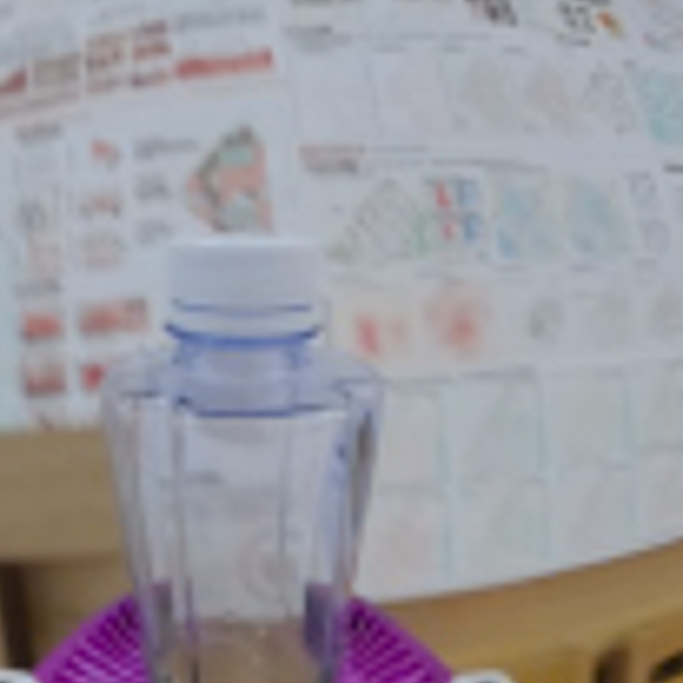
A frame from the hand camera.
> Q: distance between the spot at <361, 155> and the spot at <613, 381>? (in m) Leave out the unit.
0.401
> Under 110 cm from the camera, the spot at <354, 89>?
Yes
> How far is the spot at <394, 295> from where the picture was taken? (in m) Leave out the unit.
0.637
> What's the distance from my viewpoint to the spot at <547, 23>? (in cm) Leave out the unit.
71.4
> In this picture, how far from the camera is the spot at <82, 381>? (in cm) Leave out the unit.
59.4
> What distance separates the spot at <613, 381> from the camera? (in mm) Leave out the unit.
649
